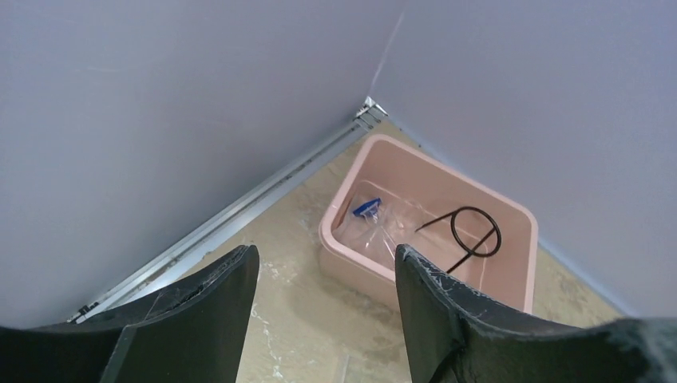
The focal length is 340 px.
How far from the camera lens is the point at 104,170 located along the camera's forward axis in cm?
34.2

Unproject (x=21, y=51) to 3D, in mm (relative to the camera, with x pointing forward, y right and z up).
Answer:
(220, -208, 93)

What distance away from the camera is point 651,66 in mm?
440

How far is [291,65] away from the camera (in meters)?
0.463

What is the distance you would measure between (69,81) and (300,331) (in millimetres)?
392

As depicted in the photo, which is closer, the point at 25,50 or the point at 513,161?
the point at 25,50

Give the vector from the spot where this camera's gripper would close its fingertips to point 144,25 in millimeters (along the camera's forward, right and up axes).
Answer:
(121, -150, 159)

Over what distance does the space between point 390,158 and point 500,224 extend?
20.3 cm

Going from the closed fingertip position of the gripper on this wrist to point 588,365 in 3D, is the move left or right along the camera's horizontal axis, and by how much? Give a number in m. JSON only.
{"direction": "right", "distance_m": 0.035}

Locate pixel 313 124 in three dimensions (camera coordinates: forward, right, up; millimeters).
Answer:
(648, -57, 133)

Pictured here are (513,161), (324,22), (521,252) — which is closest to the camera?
(324,22)

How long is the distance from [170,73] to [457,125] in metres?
0.529

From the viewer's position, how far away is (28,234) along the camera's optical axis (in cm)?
32.4

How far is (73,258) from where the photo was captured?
1.287 ft

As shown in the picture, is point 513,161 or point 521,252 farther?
point 513,161

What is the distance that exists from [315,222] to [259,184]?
0.432ft

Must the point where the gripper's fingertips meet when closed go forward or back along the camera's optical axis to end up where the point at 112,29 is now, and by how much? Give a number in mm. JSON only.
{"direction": "forward", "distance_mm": 105}

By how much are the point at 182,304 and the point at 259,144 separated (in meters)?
0.480

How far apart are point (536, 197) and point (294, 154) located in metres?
0.475

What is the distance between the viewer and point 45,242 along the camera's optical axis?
0.345 meters

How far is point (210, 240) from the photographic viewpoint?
52.9 cm

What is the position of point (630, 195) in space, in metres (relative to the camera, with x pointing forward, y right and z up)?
(0.542, 0.458, -0.002)

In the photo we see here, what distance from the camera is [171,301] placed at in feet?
0.273

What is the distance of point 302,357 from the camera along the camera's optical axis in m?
0.471

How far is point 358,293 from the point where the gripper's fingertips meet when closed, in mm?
413

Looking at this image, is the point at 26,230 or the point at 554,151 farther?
the point at 554,151

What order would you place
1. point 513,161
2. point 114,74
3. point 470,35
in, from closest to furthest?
point 114,74 < point 470,35 < point 513,161
